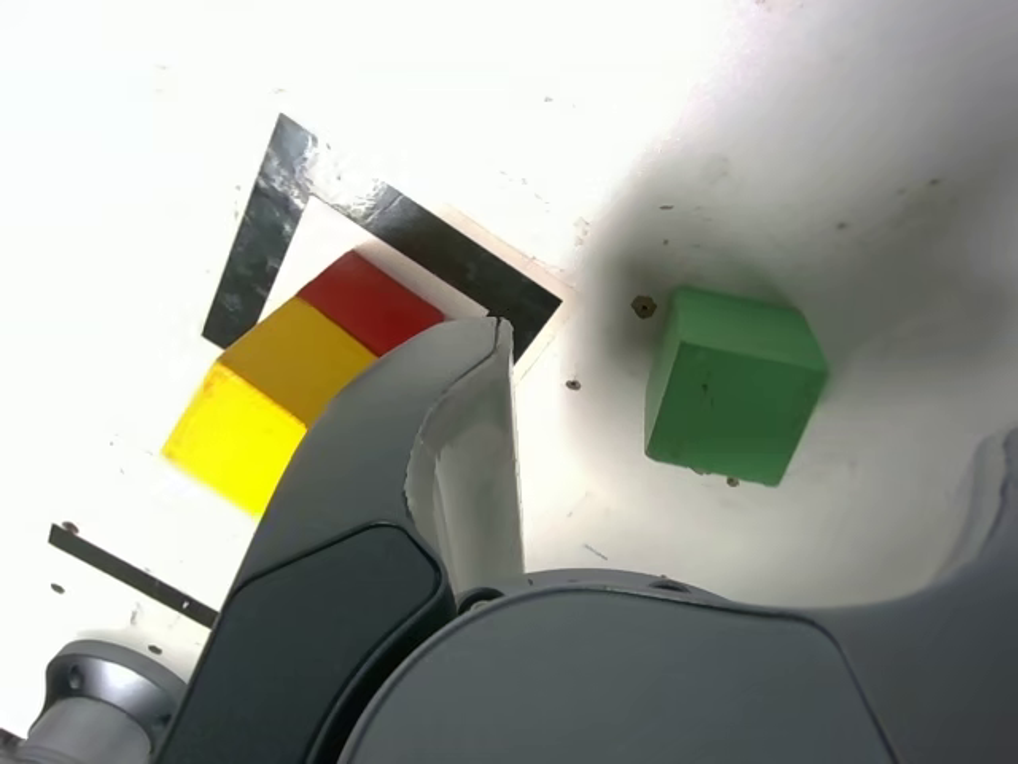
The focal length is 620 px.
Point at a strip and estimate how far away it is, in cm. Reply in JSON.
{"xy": [83, 549], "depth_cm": 33.8}
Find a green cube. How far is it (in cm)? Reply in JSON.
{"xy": [740, 366], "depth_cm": 16.2}
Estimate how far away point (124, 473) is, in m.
0.297
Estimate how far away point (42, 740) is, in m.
0.360
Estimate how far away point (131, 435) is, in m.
0.282
